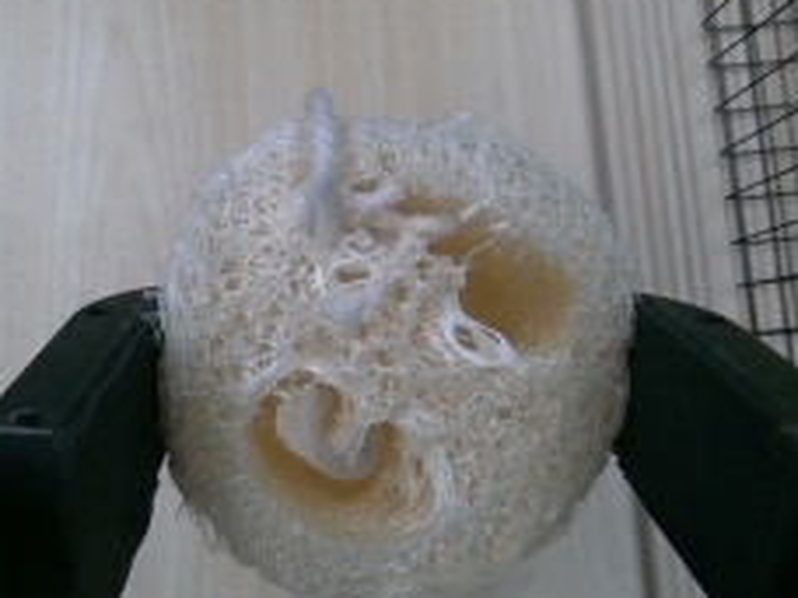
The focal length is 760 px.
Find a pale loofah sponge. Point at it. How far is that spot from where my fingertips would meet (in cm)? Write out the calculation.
Where the fingertips would meet: at (377, 327), depth: about 11.2 cm
Pale loofah sponge: at (397, 305), depth: about 8.5 cm
Forward = object depth - fingertip depth = 8.5 - 11.2 = -2.7 cm
Right of the fingertips: about 0.0 cm
Down from the fingertips: about -0.4 cm
Distance = sqrt(forward^2 + right^2 + down^2) = sqrt((-2.7)^2 + 0.0^2 + (-0.4)^2) = 2.7 cm
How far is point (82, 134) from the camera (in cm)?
22.4
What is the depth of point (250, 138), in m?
0.224
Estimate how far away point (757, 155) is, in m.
0.222
